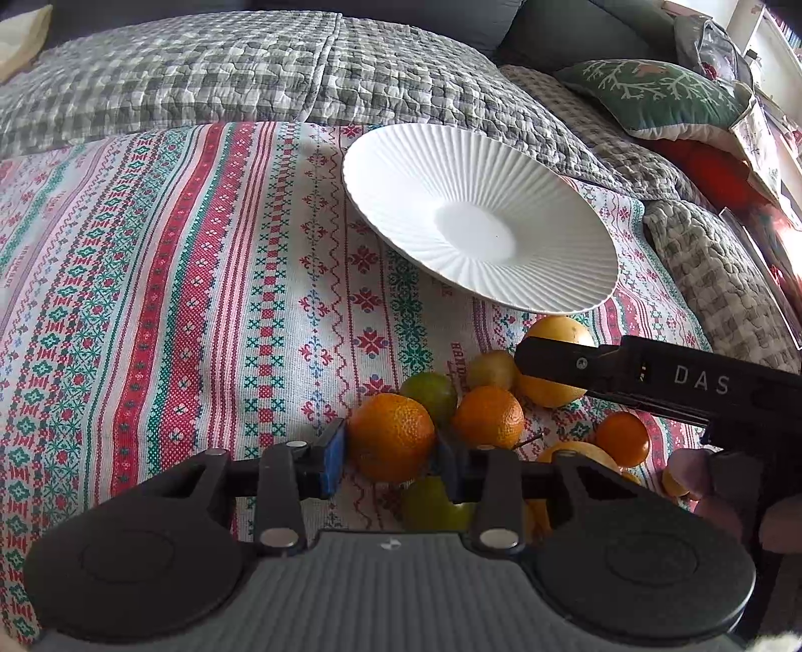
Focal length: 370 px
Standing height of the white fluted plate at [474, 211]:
1.1 in
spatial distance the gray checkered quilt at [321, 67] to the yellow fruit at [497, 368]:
12.6 in
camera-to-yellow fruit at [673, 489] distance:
6.9 in
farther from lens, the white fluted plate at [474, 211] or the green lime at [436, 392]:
The white fluted plate
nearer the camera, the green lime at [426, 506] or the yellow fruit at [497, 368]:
The green lime
